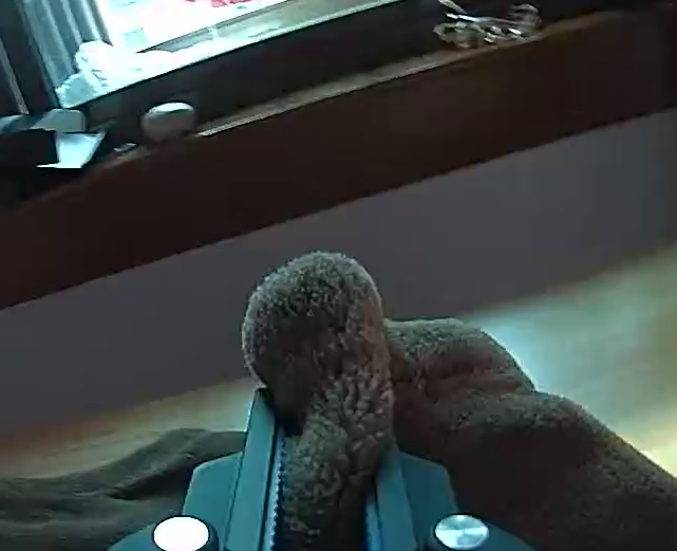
Operator: What distance is the point at column 350, row 317 from the camera at? (Unit: inches) Round it. Digits only.
Robot: 4
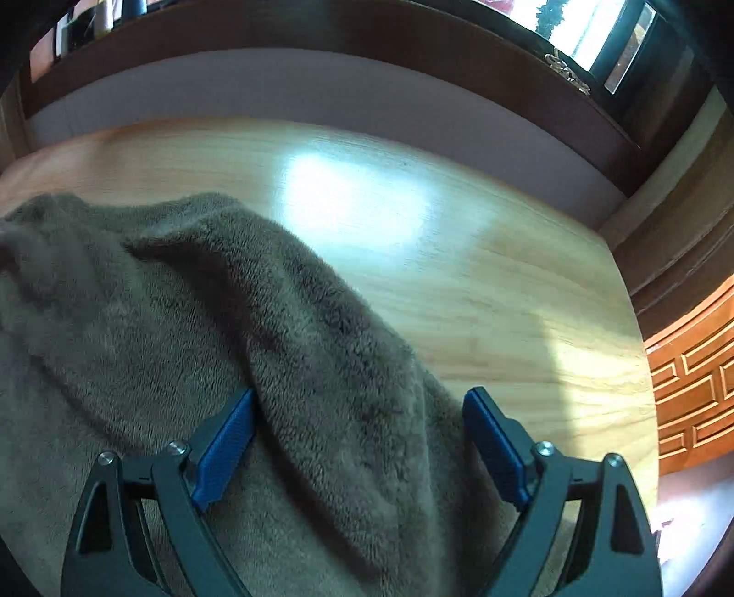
Operator: What distance is the point at column 356, row 477 from the camera at? (Unit: inches) Round it. Digits only.
Robot: 4
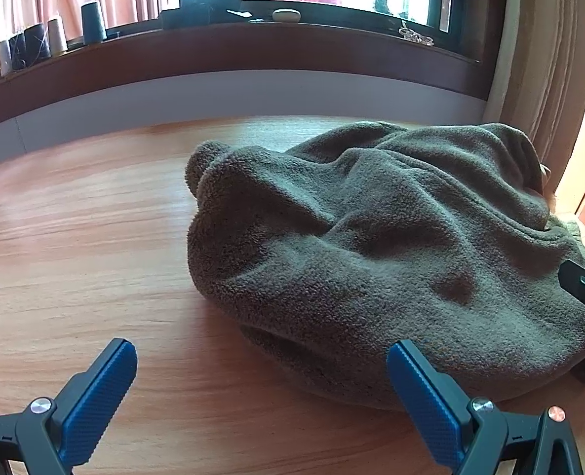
Operator: What distance is the point at column 377, row 368 from the camera at? (Unit: inches) Round it. Digits only.
Robot: 5
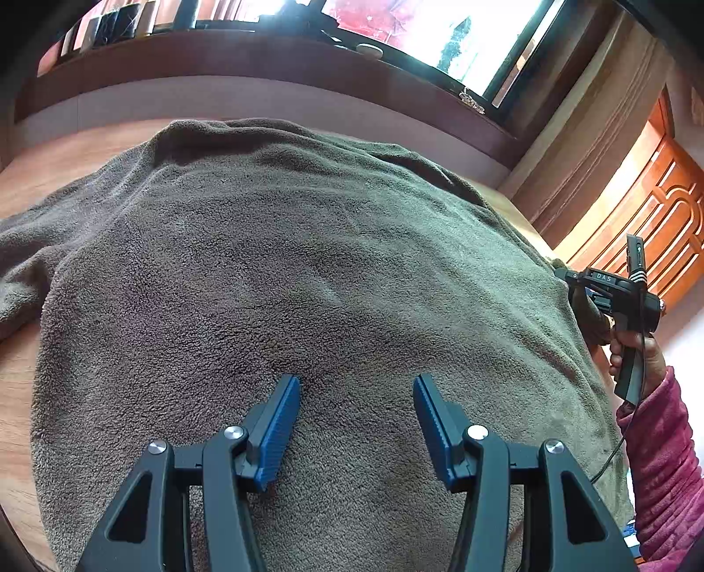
Operator: What distance is the point at column 512, row 101 from the camera at? (Unit: inches) Round it. Digits only.
Robot: 23
